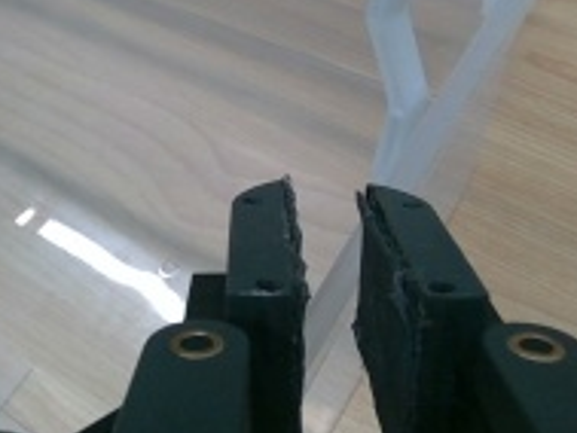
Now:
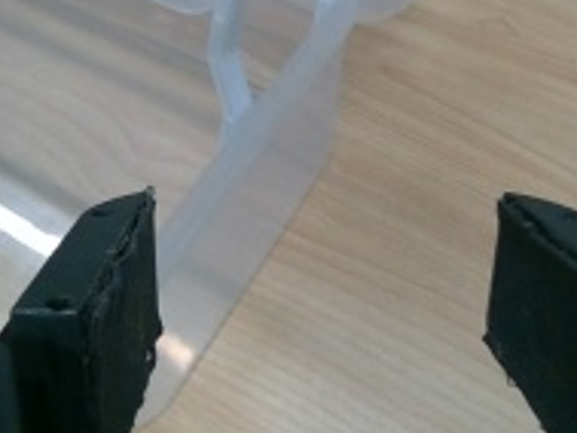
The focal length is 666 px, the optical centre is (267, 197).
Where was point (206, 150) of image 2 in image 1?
[312, 165]
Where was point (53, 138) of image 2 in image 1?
[123, 154]
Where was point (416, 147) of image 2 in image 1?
out of view
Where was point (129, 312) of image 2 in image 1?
on the gripper
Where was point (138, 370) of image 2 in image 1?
on the gripper
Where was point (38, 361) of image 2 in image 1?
on the gripper
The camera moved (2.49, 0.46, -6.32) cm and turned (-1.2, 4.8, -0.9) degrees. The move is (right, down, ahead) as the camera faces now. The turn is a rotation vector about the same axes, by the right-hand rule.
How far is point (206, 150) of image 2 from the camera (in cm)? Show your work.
Match in image 1: (312, 165)
Lens distortion: small
Corrected for the turn = (312, 165) rotated by (1.2, -4.8, 0.9) degrees = (257, 151)
Disparity in x = 257 - 206 = 51 px
Pixels from centre = 257 - 267 = -10 px
Depth = (focal length × move right - pixels from centre × move ahead) / disparity = (666 × 2.49 - (-10) × (-6.32)) / 51 = (1658.34 - 63.2) / 51 = 1595.14 / 51 = 31.3 cm
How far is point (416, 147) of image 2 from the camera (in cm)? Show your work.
Match in image 1: out of view, so can't triangulate
Estimated depth ≈ 30.8 cm
